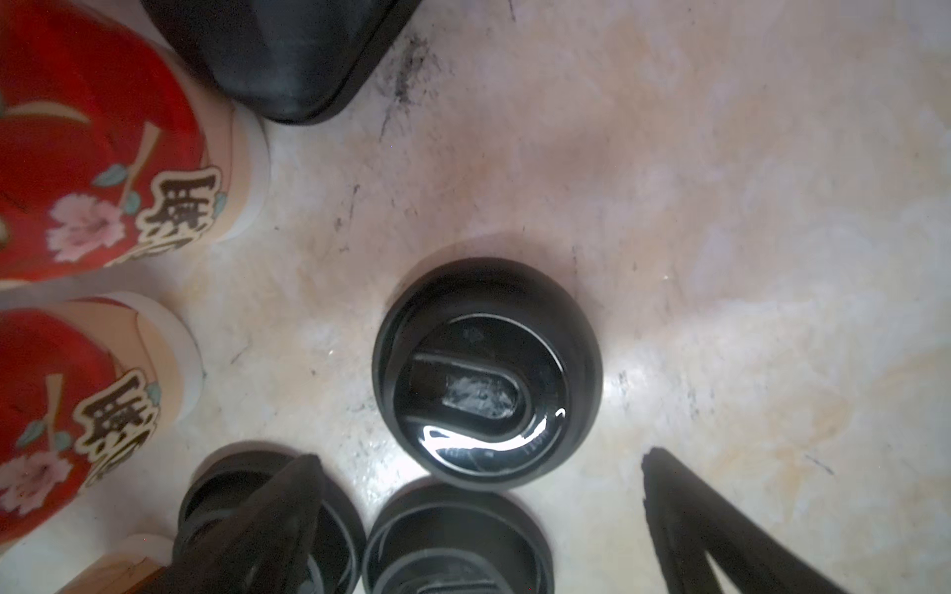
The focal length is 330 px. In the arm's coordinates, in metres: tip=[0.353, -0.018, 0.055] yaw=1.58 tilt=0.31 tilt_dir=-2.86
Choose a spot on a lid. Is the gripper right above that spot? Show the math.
Lid: at (487, 357)
Going straight down, the gripper lands at: (487, 428)
Offset right in the image ≈ 0.000 m
Offset up in the image ≈ 0.026 m
Image right, in the arm's axes = (cos(yaw), sin(yaw)) = (cos(1.58), sin(1.58)) = (-0.009, 1.000)
Image up, in the arm's axes = (-sin(yaw), cos(yaw)) = (-1.000, -0.009)
Move = offset right · image right + offset up · image up = 0.000 · (-0.009, 1.000) + 0.026 · (-1.000, -0.009) = (-0.026, 0.000) m
New position = tip + move = (0.353, -0.018) + (-0.026, 0.000) = (0.327, -0.018) m
Distance to move = √((-0.026)² + 0.000²) = 0.026 m
Lined up (within 0.02 m)? 0.026 ≥ 0.02, so no
